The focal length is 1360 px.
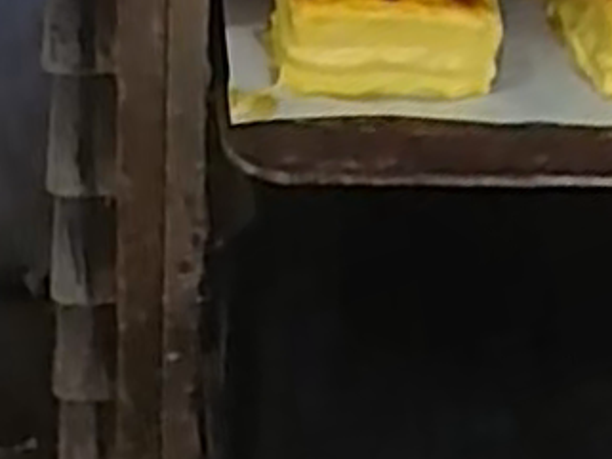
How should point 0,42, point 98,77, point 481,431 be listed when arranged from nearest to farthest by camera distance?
point 98,77 < point 481,431 < point 0,42

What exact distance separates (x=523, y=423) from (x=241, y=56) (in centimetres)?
32.7

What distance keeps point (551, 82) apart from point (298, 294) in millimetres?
260

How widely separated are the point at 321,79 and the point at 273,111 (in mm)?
35

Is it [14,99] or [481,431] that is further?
[14,99]

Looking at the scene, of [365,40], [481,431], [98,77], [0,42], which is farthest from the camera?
[0,42]

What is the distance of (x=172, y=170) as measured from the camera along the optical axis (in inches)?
35.21

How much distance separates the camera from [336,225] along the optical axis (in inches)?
38.17

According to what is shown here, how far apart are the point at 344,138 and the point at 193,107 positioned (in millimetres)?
128

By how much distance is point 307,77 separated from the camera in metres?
0.796

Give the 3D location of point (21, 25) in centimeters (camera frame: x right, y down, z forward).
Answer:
(-33.4, -24.0, 158.9)

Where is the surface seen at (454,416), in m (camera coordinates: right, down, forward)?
(0.105, 0.131, 0.971)

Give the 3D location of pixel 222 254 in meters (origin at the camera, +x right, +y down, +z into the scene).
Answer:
(-0.059, 0.017, 0.959)

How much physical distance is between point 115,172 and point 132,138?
0.110 feet

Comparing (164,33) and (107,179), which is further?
(107,179)

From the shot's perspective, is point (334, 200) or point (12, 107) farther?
point (12, 107)

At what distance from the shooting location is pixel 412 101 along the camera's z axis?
0.805 meters

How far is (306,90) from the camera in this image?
0.804 m

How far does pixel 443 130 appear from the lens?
0.787 metres

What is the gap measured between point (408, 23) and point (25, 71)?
96.1 centimetres

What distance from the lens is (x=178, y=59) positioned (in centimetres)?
84.4

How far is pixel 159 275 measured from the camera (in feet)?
3.101

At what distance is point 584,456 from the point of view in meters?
0.935
